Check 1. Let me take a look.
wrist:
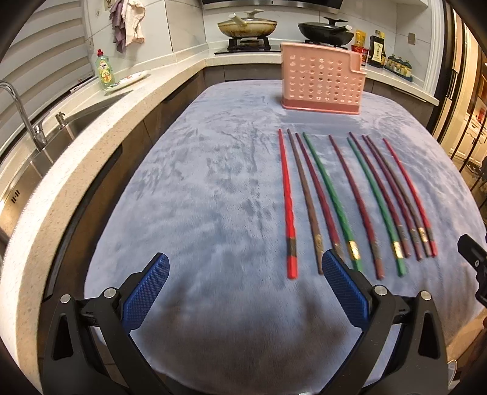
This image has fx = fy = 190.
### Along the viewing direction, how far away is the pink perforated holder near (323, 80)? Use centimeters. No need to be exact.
The depth is 29 centimetres.

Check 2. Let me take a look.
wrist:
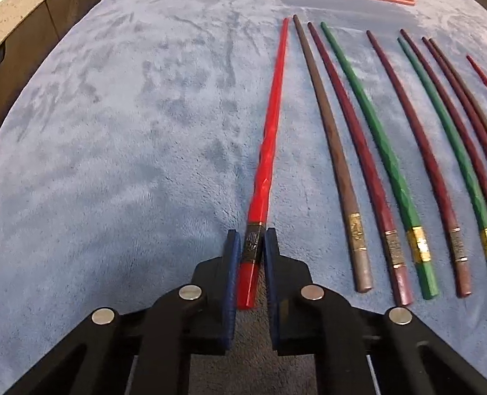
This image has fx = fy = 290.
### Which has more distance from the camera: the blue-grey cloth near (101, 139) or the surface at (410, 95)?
It's the surface at (410, 95).

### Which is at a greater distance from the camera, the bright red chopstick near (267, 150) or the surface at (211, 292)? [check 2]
That's the bright red chopstick near (267, 150).

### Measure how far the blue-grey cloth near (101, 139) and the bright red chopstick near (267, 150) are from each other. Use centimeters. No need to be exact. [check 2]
Close to 10 centimetres.

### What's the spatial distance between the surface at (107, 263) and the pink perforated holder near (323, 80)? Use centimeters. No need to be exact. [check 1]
roughly 46 centimetres

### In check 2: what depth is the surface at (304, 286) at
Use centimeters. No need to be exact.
Roughly 9 centimetres.

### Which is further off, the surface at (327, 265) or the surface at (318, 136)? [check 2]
The surface at (318, 136) is further.

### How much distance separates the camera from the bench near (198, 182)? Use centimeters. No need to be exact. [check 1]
Estimated at 24 centimetres.

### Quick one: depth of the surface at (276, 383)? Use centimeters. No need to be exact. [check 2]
That's 11 centimetres.

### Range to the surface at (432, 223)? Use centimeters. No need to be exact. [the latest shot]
That's 14 centimetres.

